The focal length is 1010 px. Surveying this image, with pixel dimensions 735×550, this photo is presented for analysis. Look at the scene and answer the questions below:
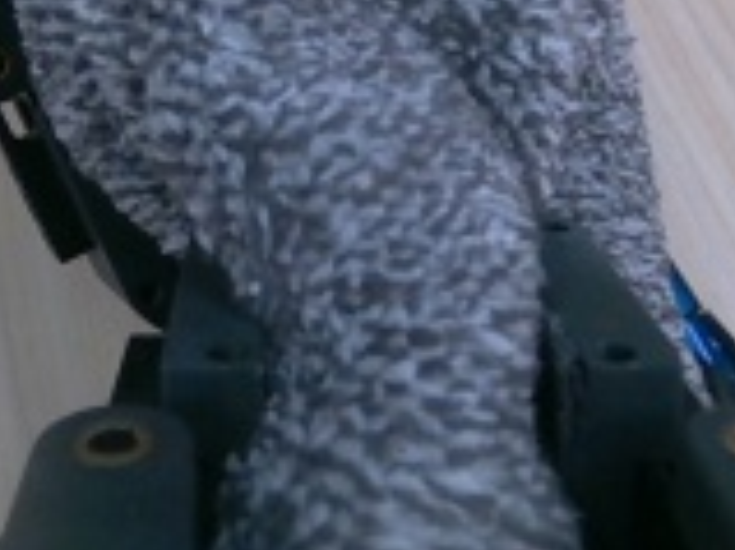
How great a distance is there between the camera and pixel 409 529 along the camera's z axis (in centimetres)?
7.2

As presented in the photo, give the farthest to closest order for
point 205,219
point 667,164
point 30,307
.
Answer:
point 667,164 > point 30,307 > point 205,219

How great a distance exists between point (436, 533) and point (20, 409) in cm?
9.9

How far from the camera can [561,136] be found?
0.102m

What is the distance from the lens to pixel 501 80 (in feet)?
0.320

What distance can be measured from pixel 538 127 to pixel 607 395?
0.032 metres

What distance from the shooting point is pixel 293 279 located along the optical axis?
0.277 feet

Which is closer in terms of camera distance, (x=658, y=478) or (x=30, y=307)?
(x=658, y=478)

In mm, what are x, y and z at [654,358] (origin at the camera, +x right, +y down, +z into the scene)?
(21, 6, 78)

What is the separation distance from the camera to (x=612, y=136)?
4.62 inches

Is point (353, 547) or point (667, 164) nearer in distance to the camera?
point (353, 547)

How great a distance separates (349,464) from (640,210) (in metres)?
0.061

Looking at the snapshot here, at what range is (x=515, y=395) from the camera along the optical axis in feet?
0.261

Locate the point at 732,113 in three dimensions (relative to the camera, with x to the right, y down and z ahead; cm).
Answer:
(6.7, -3.0, 19.0)

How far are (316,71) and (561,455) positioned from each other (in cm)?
3.9

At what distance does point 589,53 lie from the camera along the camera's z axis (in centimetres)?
11.1

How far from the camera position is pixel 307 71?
0.090 meters

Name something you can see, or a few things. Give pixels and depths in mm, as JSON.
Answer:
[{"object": "cloth", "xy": [330, 16], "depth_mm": 92}]
